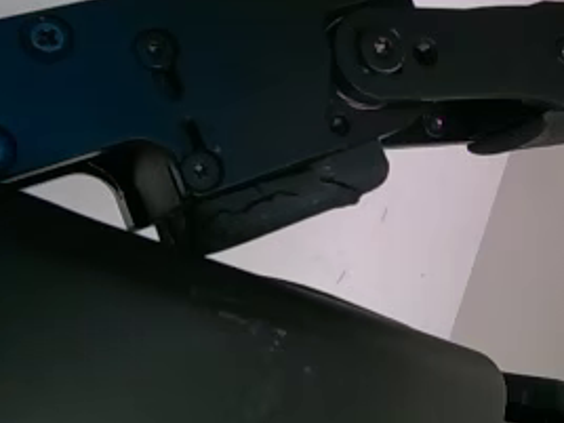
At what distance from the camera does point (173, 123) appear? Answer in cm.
Around 7.9cm.
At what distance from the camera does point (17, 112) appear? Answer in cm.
Around 7.4cm.
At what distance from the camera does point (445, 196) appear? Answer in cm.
Around 59.0cm.
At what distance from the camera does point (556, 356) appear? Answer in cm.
Around 66.5cm.
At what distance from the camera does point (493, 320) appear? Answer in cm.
Around 69.4cm.
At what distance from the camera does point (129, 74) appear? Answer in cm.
Around 7.8cm.
